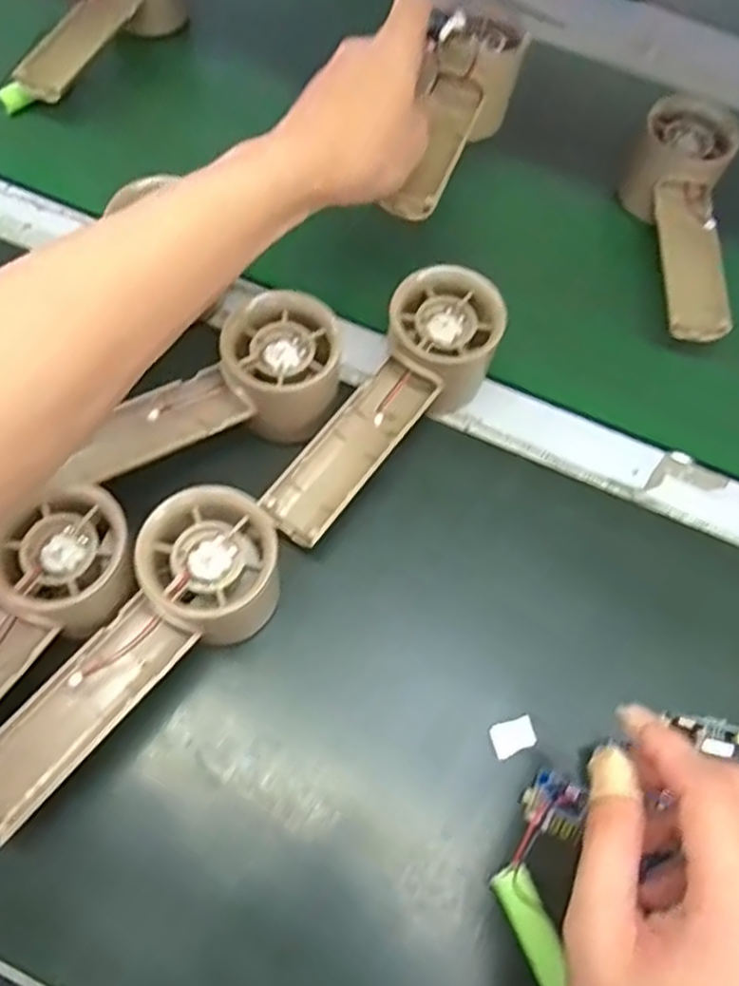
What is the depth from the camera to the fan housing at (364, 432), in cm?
36.3
